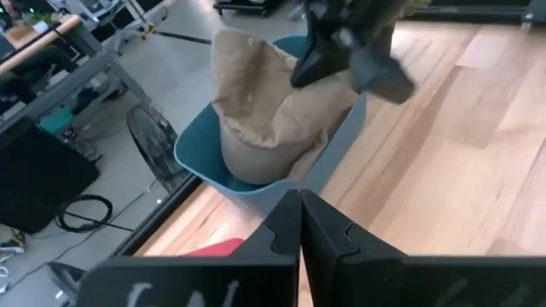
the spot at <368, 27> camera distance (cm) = 23
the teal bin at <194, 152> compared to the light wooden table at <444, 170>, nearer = light wooden table
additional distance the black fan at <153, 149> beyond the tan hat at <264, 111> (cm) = 110
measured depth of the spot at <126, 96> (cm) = 290
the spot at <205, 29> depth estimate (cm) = 332
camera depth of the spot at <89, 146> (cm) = 244
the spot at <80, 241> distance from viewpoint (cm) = 180
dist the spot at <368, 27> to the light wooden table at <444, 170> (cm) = 22
